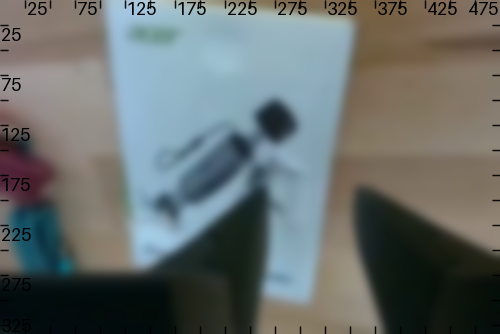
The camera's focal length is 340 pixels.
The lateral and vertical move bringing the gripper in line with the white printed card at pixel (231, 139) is 3.2cm to the left and 1.1cm up.
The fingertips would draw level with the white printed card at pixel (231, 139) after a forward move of 3.2cm.
